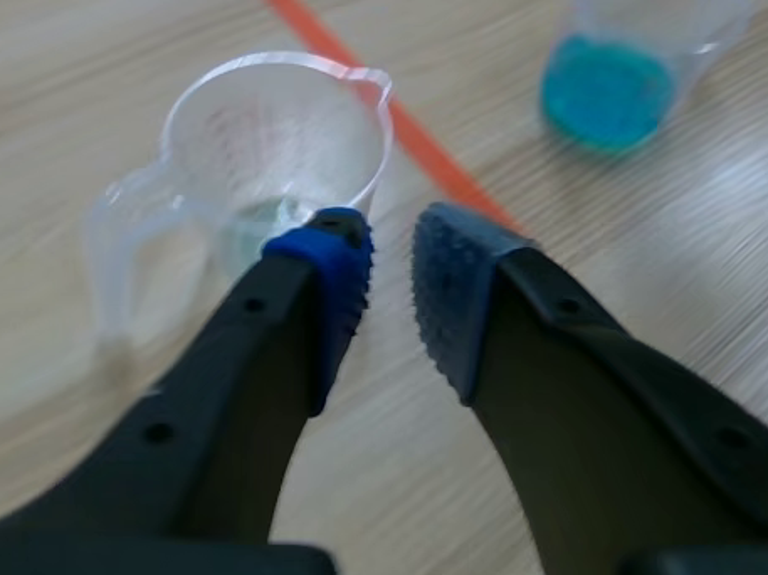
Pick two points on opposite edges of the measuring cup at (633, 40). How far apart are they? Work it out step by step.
Actual size ≈ 7.7 cm
Endpoints: (565, 23), (712, 60)
Size in pixels = √((712 − 565)² + (60 − 23)²) = 152 px
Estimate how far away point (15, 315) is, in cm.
30.8
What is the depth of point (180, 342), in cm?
30.3
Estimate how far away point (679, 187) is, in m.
0.370
